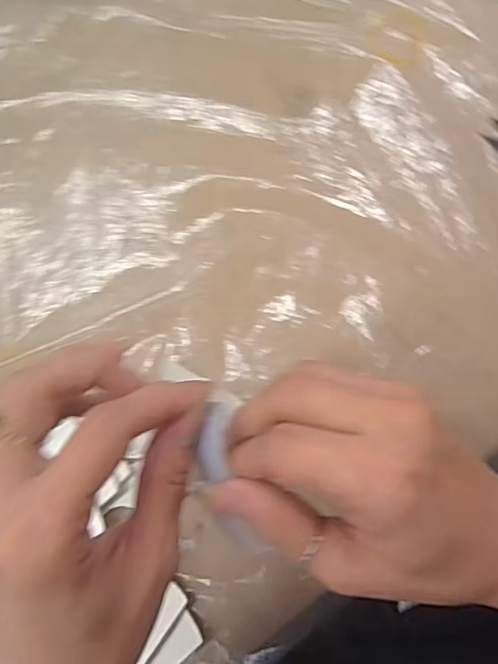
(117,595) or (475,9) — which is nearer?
(117,595)

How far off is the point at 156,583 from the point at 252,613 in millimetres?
209

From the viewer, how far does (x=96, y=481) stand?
179mm

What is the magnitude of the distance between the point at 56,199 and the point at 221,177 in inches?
4.99

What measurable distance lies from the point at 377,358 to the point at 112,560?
0.738ft

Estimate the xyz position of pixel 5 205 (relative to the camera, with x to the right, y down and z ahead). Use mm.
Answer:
(-184, -98, 405)

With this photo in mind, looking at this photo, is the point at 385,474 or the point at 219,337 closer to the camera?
the point at 385,474

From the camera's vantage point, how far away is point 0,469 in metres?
0.18

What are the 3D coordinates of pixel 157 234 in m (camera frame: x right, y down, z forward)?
(-0.066, -0.073, 0.385)

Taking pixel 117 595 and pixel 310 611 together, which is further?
pixel 310 611

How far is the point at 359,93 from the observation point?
351 mm

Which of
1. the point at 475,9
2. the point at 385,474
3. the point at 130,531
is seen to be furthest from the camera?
the point at 475,9

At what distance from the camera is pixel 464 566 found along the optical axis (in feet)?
0.63

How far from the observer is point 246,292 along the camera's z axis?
37.6cm

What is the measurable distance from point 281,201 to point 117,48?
16.1cm

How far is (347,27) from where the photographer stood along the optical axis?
1.172ft

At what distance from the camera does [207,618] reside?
38.0cm

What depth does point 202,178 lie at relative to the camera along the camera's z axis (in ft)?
1.24

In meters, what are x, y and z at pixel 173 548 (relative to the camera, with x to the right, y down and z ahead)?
(-0.027, 0.077, 0.204)

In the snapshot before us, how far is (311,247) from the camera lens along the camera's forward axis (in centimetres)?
37.0

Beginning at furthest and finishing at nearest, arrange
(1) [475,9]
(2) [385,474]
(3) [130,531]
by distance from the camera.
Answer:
(1) [475,9] → (3) [130,531] → (2) [385,474]

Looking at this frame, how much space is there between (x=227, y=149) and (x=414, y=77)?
0.15 metres

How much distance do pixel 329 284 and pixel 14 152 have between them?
260 millimetres
